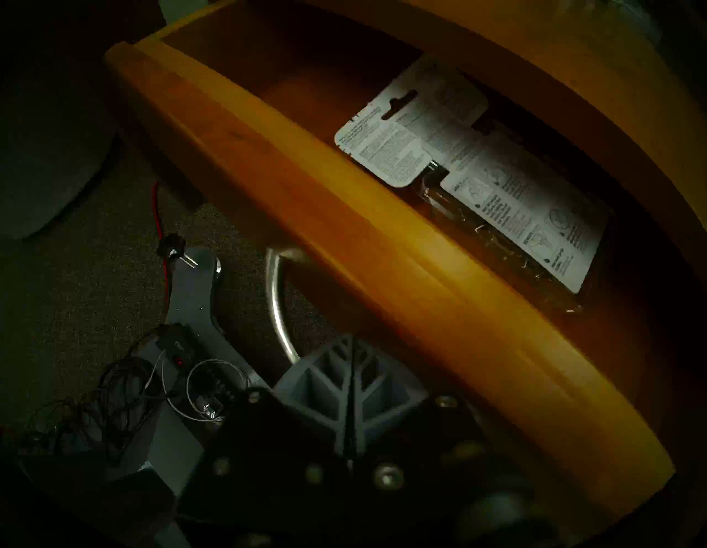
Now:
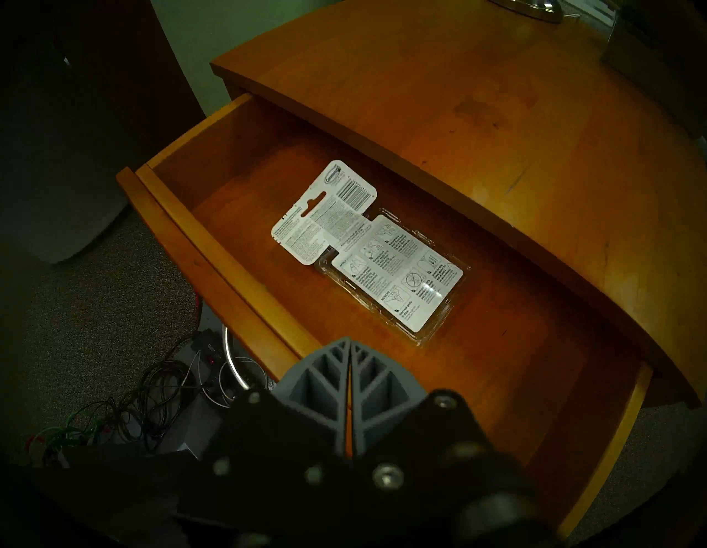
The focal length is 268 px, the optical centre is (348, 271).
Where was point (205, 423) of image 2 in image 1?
[171, 438]
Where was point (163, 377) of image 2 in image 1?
[125, 376]
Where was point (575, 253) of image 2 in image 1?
out of view
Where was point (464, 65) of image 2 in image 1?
out of view
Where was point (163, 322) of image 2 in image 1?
[128, 309]
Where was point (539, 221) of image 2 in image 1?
out of view
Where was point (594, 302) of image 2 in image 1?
out of view
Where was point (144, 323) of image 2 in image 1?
[107, 309]
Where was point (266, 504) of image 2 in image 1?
on the gripper
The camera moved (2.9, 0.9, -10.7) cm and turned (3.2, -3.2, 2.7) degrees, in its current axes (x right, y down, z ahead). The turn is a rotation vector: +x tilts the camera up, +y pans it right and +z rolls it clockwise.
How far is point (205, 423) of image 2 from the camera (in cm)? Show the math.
Same point in image 1: (171, 438)
Lens distortion: too large to triangulate
Estimated depth ≈ 51.2 cm
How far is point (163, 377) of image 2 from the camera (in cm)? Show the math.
Same point in image 1: (125, 376)
Lens distortion: too large to triangulate
Estimated depth ≈ 61.2 cm
